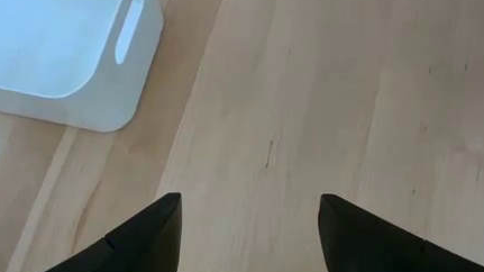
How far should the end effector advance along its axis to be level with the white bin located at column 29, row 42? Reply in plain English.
For the fingertips to be even with the white bin, the arm must advance 25.0cm.
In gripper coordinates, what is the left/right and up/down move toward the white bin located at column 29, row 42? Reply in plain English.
To center the white bin located at column 29, row 42 on the tool axis, the gripper moves 18.3cm left and 3.8cm up.
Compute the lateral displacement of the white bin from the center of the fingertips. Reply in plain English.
The left/right gap between the gripper fingers and the white bin measures 18.3cm left.
